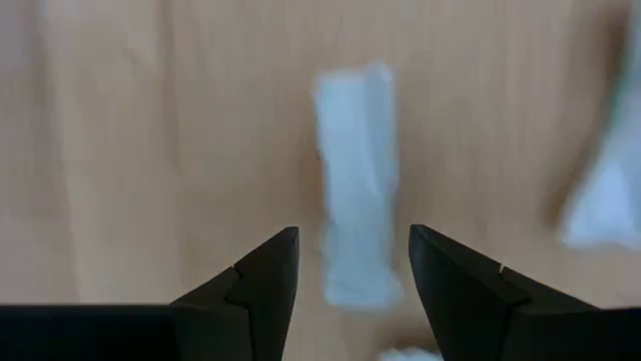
Which one is less deep in the scene, the point at (372, 285) or the point at (486, 282)?
Answer:
The point at (486, 282)
Can you tell how far the point at (483, 207) is from the camera? No need to be exact.
Answer:
121 mm
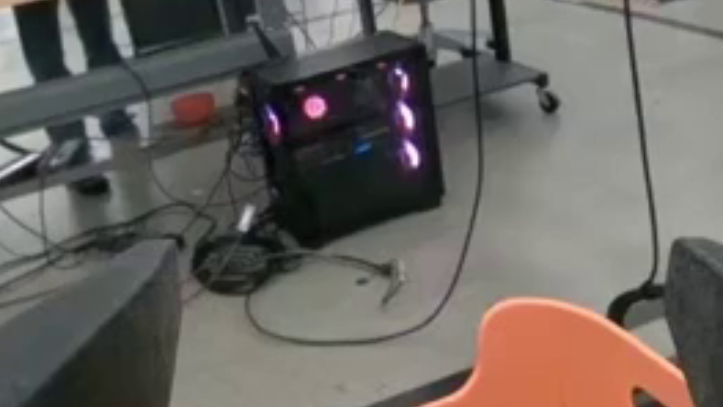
Which one is less deep in the scene, the point at (658, 17) or the point at (449, 213)?
Answer:
The point at (449, 213)
Can you tell how far the point at (496, 325) is from the camera? No need to be exact.
Answer:
311 mm
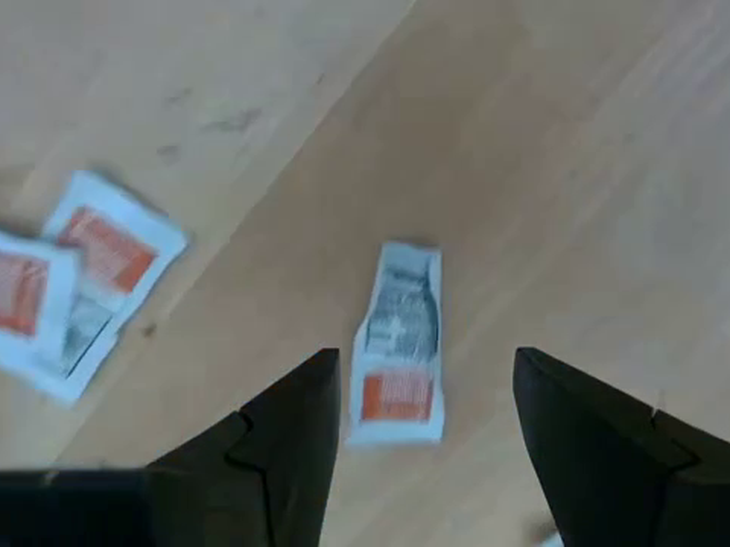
Which one is less deep in the scene, the point at (137, 371) or the point at (244, 96)?
Answer:
The point at (244, 96)
Can you tell how far the point at (286, 415) is from the camera? No need to be exact.
Answer:
73 mm
